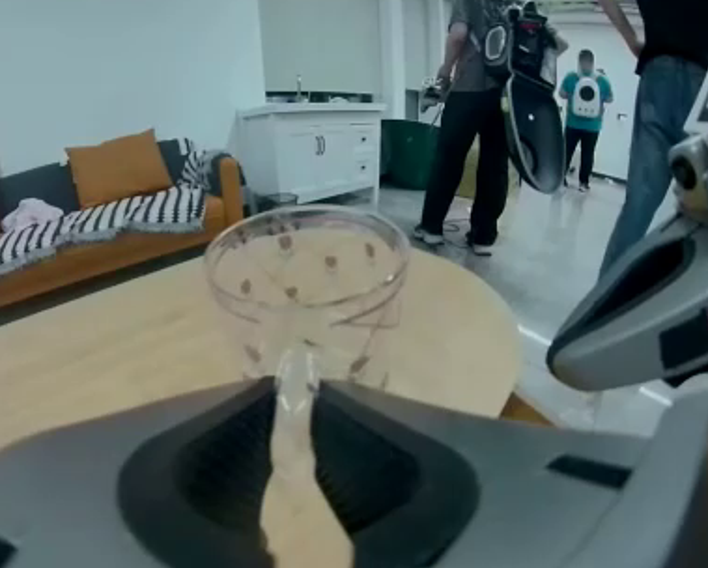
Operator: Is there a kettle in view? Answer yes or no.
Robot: no
